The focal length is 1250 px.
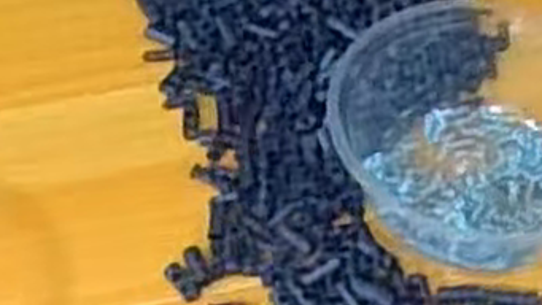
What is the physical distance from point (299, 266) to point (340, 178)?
0.159 ft

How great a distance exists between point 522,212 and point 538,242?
2.1 centimetres

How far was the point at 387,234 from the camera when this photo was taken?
1.797 ft

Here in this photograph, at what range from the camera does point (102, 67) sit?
2.037 feet

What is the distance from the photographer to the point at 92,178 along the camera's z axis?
576 mm

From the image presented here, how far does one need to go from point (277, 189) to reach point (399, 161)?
2.27 inches

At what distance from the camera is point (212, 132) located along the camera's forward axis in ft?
1.93

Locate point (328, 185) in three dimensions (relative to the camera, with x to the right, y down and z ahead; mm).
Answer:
(26, 15, 566)

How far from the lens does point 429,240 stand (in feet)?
1.78

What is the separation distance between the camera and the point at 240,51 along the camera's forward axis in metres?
0.61

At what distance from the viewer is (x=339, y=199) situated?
0.56 m

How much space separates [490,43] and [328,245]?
0.493 feet

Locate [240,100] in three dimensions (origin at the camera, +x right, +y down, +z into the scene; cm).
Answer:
(-1.4, -2.5, 59.6)

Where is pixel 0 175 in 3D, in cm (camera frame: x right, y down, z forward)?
(-12.3, 1.0, 57.9)

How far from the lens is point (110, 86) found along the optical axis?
0.61m

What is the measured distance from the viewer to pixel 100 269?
0.54m

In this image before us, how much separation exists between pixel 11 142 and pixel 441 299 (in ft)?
0.70

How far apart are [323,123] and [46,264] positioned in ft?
0.46
